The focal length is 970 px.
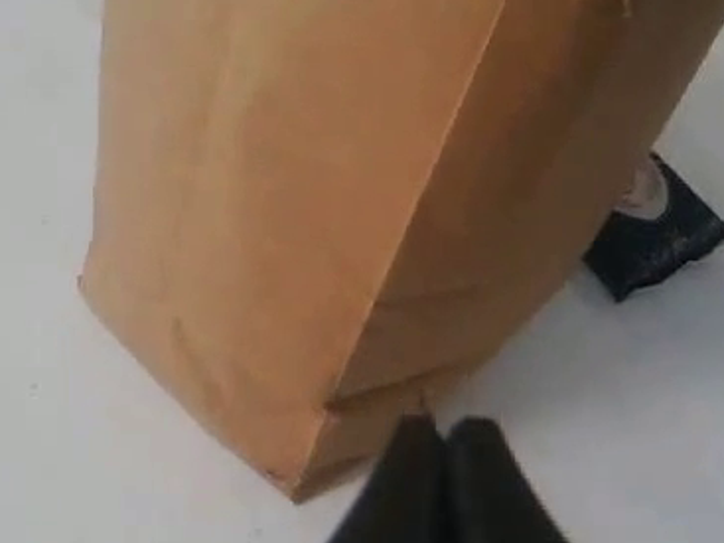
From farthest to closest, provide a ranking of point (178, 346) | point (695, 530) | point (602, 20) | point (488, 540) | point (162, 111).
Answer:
point (695, 530) → point (178, 346) → point (162, 111) → point (602, 20) → point (488, 540)

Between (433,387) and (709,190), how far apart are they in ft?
0.977

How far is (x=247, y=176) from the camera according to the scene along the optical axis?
0.290 metres

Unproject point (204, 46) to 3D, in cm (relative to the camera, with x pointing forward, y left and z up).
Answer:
(27.4, 4.4, 6.3)

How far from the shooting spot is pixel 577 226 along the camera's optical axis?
13.13 inches

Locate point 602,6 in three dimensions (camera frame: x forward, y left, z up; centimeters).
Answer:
(20.6, -5.2, 5.7)

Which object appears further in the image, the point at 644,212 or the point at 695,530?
the point at 644,212

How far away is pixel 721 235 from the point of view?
521 mm

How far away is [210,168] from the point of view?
302 millimetres

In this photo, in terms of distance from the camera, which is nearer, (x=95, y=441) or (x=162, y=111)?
(x=162, y=111)

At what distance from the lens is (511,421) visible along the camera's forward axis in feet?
1.448

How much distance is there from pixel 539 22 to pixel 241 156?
110mm

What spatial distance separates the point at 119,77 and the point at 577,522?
10.21 inches

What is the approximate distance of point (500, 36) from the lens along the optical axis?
212 mm

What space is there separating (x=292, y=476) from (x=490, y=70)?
8.28 inches

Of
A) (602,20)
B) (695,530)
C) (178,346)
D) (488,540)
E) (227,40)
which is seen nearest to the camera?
(488,540)

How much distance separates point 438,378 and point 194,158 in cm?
13.3

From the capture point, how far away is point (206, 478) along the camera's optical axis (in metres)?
0.388

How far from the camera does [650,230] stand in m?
0.508

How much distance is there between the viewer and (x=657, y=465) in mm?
446

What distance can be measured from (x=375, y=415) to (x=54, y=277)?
16.0 centimetres

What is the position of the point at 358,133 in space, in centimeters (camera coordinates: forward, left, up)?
(25.1, 0.1, 3.6)

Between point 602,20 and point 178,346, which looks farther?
point 178,346
